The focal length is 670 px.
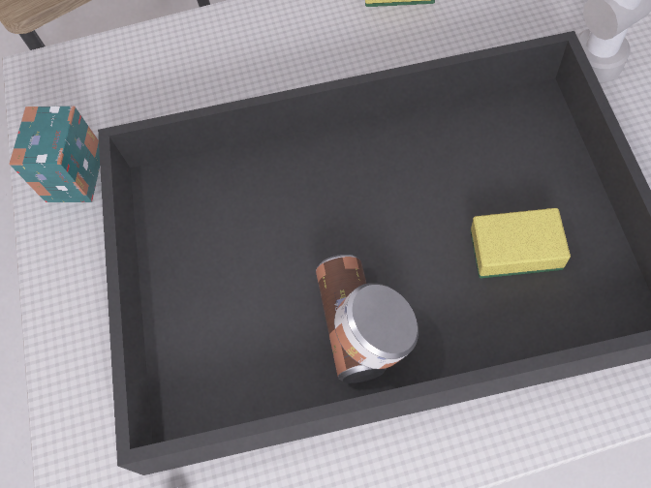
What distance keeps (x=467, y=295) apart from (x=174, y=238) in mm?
360

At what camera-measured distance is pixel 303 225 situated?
2.703 feet

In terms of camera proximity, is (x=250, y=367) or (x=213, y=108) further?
(x=213, y=108)

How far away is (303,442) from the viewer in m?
0.714

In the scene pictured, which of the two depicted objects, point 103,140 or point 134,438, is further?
point 103,140

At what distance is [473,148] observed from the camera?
2.786 feet

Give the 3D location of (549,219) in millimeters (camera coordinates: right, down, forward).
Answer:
(256, -28, 757)

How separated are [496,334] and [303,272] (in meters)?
0.233

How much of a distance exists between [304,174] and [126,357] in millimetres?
313

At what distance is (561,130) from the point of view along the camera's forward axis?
84.9 cm

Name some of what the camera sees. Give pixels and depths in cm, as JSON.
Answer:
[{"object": "can", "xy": [376, 325], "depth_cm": 66.9}, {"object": "sponge", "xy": [519, 243], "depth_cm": 74.8}, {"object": "box", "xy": [57, 154], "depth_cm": 79.2}]

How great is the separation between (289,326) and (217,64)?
0.407 metres

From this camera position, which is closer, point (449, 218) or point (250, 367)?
point (250, 367)

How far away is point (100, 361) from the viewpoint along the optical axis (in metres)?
0.775

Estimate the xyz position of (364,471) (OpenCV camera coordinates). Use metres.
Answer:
(0.041, 0.236, 0.696)

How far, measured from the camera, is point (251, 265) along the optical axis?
2.646ft

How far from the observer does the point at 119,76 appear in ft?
3.135

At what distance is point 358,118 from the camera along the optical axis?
34.73 inches
